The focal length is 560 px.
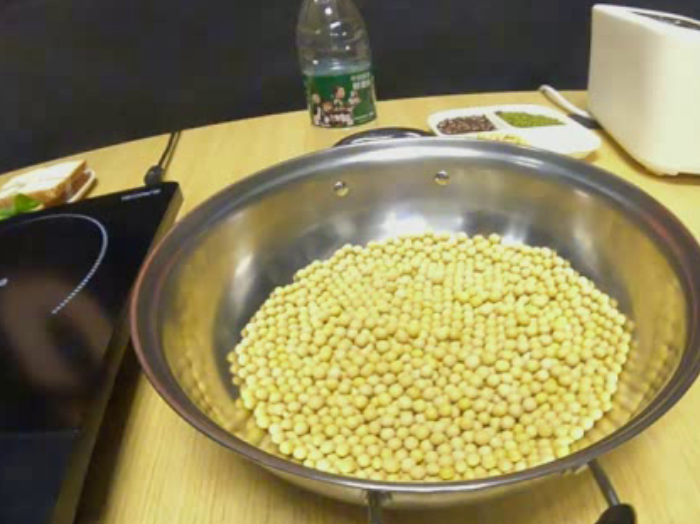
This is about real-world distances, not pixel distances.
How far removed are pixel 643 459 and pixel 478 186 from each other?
189 millimetres

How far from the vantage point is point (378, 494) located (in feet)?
0.426

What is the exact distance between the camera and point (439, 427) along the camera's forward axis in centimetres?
20.3

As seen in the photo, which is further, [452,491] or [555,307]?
[555,307]

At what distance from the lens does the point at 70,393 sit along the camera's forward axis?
0.658ft

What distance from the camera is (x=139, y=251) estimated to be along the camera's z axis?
12.02 inches

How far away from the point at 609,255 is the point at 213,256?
198 mm

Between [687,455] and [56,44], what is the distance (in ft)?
2.716

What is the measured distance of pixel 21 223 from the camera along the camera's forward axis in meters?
0.374

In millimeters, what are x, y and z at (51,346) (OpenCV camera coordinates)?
(-144, 43, 230)

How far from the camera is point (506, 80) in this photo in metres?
0.726

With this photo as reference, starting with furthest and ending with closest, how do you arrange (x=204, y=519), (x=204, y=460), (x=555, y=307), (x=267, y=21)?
(x=267, y=21), (x=555, y=307), (x=204, y=460), (x=204, y=519)

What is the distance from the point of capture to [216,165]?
21.46 inches

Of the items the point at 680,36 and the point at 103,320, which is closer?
the point at 103,320

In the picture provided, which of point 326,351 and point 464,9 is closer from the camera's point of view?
point 326,351

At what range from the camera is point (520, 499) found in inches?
7.13

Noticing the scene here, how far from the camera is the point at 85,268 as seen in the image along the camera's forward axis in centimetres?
29.5

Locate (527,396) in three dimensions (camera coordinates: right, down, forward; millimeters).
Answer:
(74, 61, 208)

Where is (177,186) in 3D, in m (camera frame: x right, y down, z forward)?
(-0.126, -0.066, 0.385)

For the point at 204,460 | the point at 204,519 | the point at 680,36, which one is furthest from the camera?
the point at 680,36

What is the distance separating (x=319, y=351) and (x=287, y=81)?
0.569 meters

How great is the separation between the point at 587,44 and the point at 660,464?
28.51 inches

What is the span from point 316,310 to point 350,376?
0.162 ft
